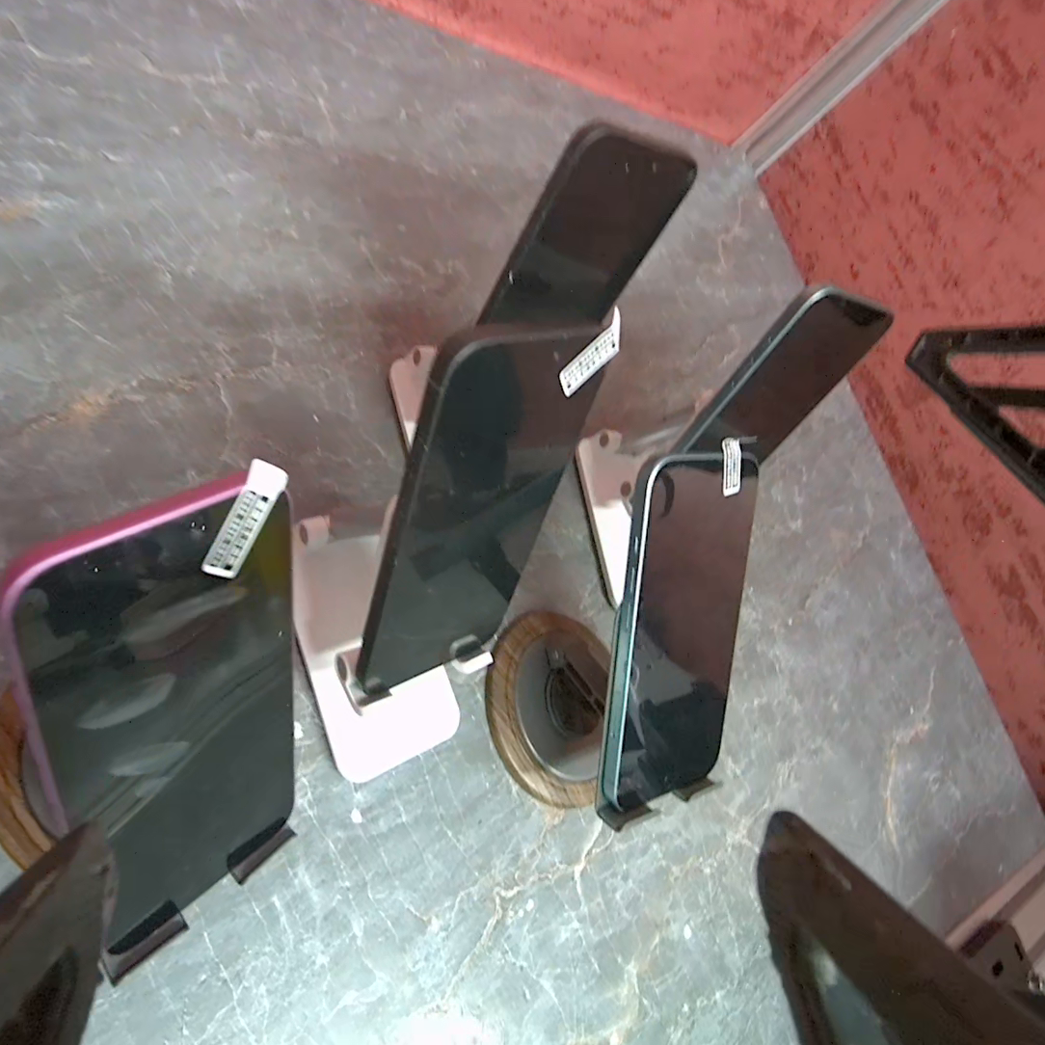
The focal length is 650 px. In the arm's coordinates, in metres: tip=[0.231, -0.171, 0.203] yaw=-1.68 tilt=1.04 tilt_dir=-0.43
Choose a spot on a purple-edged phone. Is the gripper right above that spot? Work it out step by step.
Purple-edged phone: pixel (150, 649)
Where the gripper would land: (202, 858)
Offset right in the picture: about -0.035 m
Offset up in the picture: about 0.043 m
Picture right, in the arm's axes = (cos(yaw), sin(yaw)) = (cos(-1.68), sin(-1.68)) = (-0.109, -0.994)
Picture up, in the arm's axes = (-sin(yaw), cos(yaw)) = (0.994, -0.109)
Move = offset right * picture right + offset up * picture up = -0.035 * (-0.109, -0.994) + 0.043 * (0.994, -0.109) = (0.047, 0.030) m
Target = tip + move = (0.231, -0.171) + (0.047, 0.030) = (0.278, -0.141) m
Distance to move = sqrt(0.047^2 + 0.030^2) = 0.056 m
Lined up (within 0.02 m)? 0.056 >= 0.02, so no
